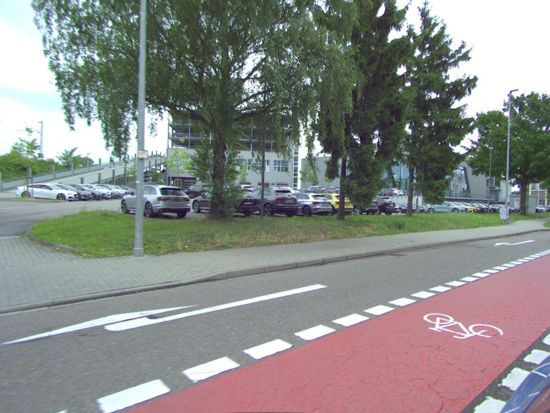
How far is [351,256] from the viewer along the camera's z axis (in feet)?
31.7

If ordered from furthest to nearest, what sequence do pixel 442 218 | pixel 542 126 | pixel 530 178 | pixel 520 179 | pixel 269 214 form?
pixel 520 179 > pixel 530 178 > pixel 542 126 > pixel 442 218 > pixel 269 214

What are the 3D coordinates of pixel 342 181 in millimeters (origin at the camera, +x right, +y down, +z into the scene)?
(2877, -1006, 14545)

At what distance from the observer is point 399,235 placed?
15.0m

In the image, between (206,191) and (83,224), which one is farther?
(206,191)

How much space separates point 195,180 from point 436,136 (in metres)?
15.6

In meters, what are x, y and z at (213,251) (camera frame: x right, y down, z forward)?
(-1.59, 1.13, 8.86)

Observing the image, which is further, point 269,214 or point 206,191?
point 269,214

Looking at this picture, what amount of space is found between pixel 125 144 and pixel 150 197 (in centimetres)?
279

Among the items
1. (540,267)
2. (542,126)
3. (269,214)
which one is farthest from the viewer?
(542,126)

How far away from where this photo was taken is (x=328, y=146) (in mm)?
14989

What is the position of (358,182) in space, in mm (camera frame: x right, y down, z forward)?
(3710, -1037, 15215)

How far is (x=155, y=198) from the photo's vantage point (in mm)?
14705

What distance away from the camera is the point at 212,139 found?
12.8m

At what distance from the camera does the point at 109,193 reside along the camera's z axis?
36.9 metres

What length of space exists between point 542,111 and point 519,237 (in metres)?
27.0

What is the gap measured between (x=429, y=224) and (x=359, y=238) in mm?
7938

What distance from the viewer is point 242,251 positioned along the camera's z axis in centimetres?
918

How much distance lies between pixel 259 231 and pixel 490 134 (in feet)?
136

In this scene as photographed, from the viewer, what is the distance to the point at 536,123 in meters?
36.0

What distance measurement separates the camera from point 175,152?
33.2 m

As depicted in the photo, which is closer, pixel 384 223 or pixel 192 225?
pixel 192 225

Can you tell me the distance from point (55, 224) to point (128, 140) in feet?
12.6
